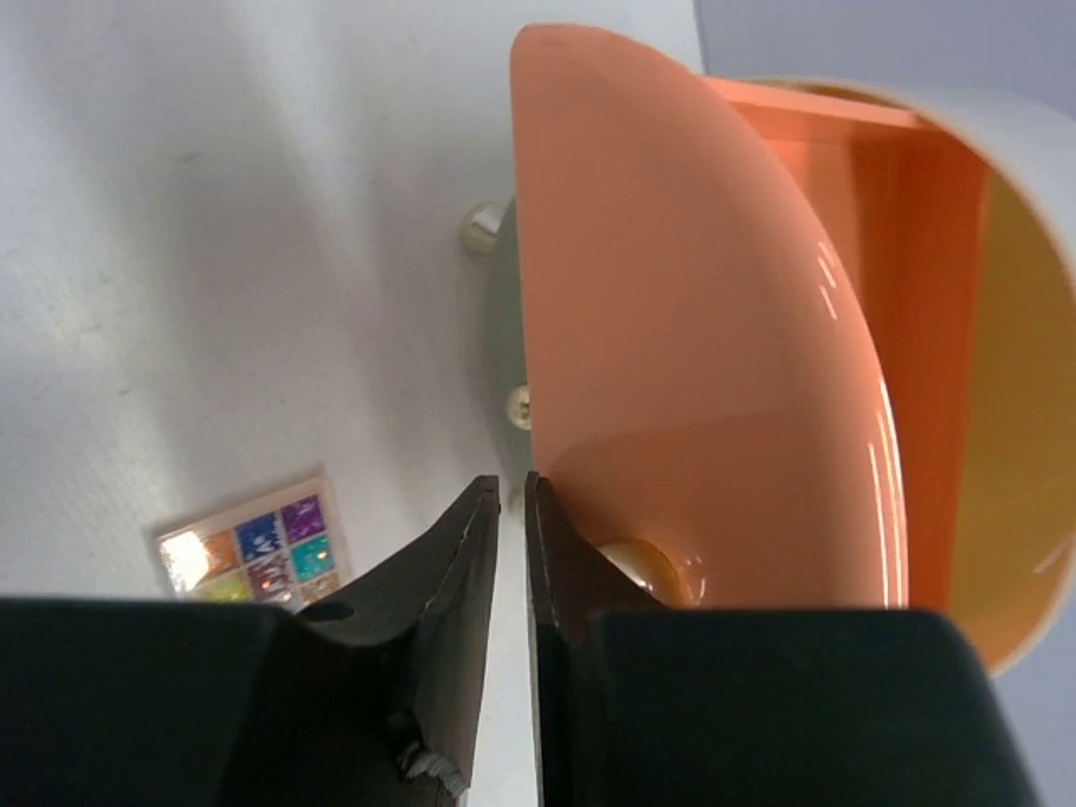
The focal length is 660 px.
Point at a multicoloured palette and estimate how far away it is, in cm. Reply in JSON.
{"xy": [274, 547], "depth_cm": 27.9}
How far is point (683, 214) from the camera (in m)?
0.101
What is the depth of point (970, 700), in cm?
3.3
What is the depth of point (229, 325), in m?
0.258
